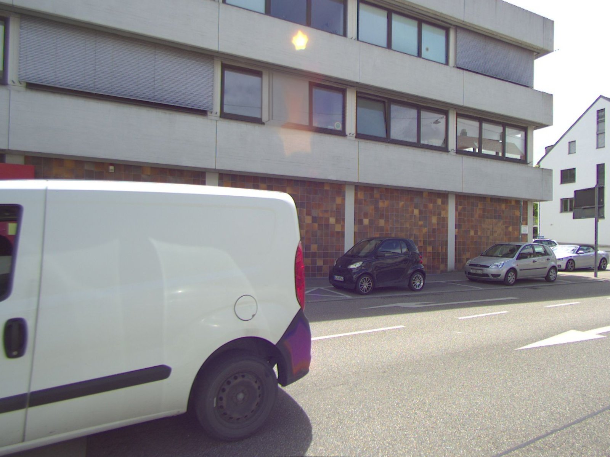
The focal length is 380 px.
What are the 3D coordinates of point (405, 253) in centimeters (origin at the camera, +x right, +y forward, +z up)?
(300, 1104, -71)

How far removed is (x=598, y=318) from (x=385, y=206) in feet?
29.9

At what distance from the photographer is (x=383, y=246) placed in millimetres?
11862

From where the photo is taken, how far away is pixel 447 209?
1654 centimetres

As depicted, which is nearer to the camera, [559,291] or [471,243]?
[559,291]

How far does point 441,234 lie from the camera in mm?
16456

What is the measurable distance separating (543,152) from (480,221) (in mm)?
35272

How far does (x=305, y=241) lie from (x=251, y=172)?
10284mm

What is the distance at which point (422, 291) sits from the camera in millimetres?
10422

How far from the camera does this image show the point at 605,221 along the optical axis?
3843 cm

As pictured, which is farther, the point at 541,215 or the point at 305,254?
the point at 541,215

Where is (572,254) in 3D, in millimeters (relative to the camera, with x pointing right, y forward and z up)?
(13993, 19256, -1316)

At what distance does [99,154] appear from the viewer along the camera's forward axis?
1067 cm

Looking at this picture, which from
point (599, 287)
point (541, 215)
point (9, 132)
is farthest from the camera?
point (541, 215)

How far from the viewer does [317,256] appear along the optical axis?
308 centimetres

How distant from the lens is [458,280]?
42.7ft

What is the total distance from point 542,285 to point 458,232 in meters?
4.83

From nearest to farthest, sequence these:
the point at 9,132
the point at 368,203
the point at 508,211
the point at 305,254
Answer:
the point at 305,254
the point at 9,132
the point at 368,203
the point at 508,211

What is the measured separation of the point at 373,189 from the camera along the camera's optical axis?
15121 millimetres

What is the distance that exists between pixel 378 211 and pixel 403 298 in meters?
6.24

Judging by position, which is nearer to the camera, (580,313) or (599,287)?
(580,313)

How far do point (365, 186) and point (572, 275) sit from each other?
943 cm

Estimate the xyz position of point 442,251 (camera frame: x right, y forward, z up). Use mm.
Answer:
(6111, 16434, -994)
